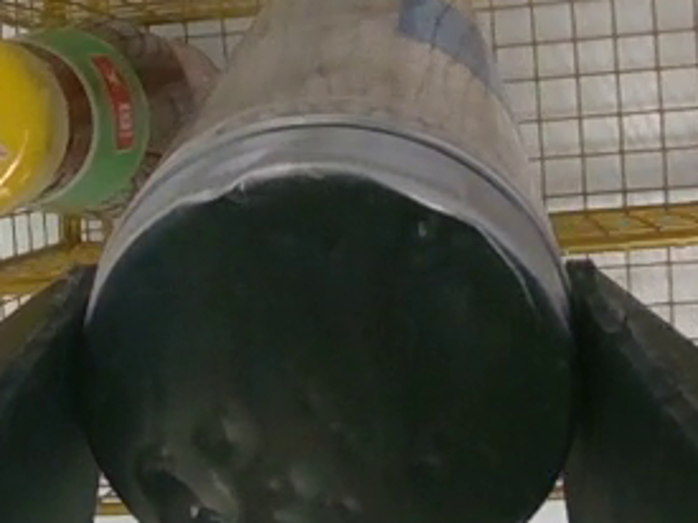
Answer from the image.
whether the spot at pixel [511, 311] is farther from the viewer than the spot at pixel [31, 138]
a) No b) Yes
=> a
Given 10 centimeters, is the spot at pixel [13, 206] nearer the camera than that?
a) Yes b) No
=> b
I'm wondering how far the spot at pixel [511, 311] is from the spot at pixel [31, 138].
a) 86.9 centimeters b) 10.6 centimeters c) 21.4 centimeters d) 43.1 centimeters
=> b
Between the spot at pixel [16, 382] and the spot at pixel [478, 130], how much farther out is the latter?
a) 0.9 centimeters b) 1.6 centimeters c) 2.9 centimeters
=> c
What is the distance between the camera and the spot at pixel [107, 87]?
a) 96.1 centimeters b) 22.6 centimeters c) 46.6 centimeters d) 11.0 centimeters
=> b
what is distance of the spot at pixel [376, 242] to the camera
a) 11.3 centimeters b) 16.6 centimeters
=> a
